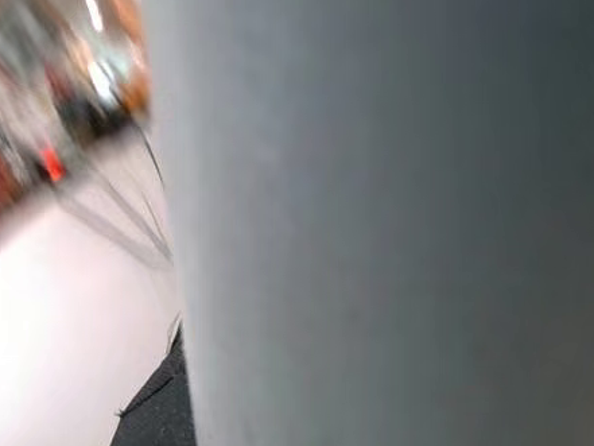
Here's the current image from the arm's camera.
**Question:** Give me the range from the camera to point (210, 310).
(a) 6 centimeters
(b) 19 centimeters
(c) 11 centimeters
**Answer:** a

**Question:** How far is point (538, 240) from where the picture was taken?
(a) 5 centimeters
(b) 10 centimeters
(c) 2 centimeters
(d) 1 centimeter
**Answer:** a

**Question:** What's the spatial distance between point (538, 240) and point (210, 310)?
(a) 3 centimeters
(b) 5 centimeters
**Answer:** a

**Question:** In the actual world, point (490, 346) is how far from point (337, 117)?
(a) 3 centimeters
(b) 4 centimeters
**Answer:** a

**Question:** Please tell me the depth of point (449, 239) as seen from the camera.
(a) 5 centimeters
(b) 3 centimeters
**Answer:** a

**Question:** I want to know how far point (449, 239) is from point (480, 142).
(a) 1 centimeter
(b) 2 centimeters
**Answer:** a

